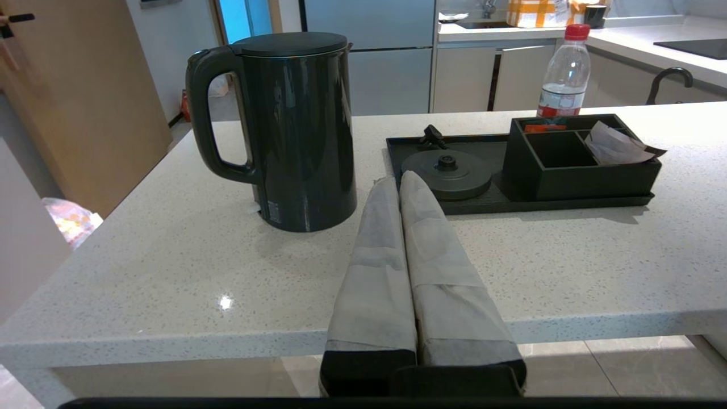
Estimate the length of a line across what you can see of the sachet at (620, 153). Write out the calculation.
True size ≈ 4.2 cm
Opposite edges: (615, 164), (629, 136)
Apparent size = sqrt((629 - 615)^2 + (164 - 136)^2) = 31 px
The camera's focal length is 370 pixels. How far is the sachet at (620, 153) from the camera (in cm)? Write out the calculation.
Depth = focal length * true size / apparent size = 370 * 4.2 / 31 = 50.1 cm
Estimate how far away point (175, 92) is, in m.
3.203
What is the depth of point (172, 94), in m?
3.154
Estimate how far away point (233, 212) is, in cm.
52.7
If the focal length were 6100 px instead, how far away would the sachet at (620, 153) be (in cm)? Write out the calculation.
Depth = focal length * true size / apparent size = 6100 * 4.2 / 31 = 826.5 cm
